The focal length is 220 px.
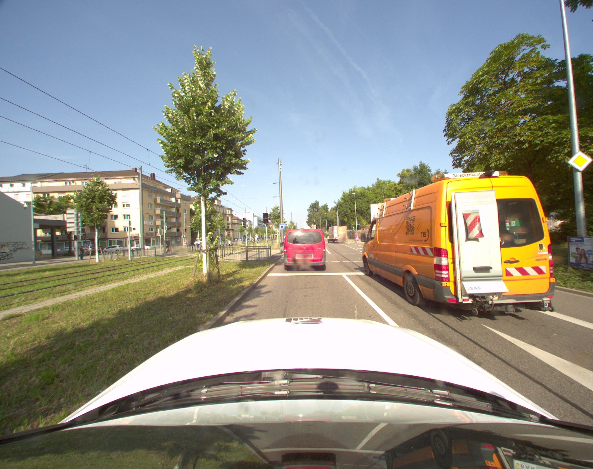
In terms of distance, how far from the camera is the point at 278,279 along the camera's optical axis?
7.90 m

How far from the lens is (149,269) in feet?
38.4

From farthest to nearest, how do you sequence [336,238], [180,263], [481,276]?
[336,238]
[180,263]
[481,276]

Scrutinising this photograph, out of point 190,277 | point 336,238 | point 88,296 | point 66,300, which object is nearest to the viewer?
point 66,300

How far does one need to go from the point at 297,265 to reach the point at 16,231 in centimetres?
3765

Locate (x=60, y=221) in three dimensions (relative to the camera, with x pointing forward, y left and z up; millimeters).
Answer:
(31453, 34106, 1627)

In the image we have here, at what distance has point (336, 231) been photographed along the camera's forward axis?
38.8 m

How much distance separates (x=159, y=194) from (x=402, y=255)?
66723mm

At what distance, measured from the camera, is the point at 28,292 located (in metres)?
7.12

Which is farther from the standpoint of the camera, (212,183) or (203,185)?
(212,183)

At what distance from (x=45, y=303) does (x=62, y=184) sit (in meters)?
69.6

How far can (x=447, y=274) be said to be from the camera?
3.70 meters

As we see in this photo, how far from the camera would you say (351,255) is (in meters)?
16.5

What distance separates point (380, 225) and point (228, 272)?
6044mm

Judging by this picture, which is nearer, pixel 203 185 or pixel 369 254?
pixel 203 185

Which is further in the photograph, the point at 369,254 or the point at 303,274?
the point at 303,274

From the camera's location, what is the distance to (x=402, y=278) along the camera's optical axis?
5.28m

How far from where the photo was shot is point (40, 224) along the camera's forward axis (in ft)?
96.3

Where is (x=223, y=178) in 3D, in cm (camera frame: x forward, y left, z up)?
(765, 266, 185)

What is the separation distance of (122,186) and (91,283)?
5467 cm

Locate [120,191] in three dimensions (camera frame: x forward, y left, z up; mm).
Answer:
(50709, 41261, 9351)

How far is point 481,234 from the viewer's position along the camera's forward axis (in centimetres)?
352

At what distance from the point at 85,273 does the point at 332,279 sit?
1259 cm
